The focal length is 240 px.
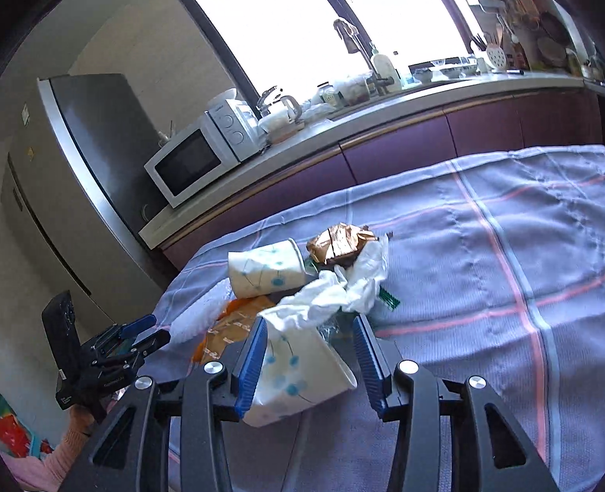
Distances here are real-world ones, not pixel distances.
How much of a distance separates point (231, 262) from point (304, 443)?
0.183 meters

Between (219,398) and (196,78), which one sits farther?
(196,78)

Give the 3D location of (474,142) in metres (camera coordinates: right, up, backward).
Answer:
(0.525, 0.333, -0.554)

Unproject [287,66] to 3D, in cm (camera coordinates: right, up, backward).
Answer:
(-8.1, 94.2, -100.6)

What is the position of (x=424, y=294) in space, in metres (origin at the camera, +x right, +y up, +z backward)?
(0.101, -0.038, -0.178)

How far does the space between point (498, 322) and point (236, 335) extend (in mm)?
226

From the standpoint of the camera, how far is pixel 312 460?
0.366 feet

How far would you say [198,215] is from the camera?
72.7cm

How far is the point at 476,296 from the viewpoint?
14.7 cm

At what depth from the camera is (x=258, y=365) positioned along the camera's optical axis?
9.5 centimetres

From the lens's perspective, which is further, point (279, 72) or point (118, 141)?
point (279, 72)

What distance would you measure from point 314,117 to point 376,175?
0.569 metres

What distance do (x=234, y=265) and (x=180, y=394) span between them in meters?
0.181

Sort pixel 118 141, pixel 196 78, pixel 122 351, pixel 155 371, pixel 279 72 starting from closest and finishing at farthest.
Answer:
1. pixel 122 351
2. pixel 155 371
3. pixel 118 141
4. pixel 196 78
5. pixel 279 72

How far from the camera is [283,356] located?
14.0cm

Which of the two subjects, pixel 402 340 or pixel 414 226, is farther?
pixel 414 226

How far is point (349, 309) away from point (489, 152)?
2.562 ft

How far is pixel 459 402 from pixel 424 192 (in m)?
0.280

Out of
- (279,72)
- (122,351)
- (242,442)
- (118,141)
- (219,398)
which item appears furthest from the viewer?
(279,72)

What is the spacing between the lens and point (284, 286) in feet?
0.780

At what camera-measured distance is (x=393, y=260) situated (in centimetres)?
22.7

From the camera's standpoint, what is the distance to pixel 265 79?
1.044 m

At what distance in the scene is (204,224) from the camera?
2.430 feet
